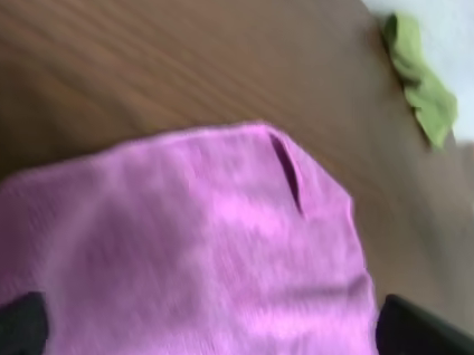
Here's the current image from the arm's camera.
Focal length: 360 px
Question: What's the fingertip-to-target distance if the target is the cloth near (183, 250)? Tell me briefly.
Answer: About 3.8in straight-line.

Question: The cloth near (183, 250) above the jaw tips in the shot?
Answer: Yes.

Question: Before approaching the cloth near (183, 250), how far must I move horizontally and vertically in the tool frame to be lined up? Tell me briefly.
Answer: The gripper should go 0.5in left and 1.7in down.

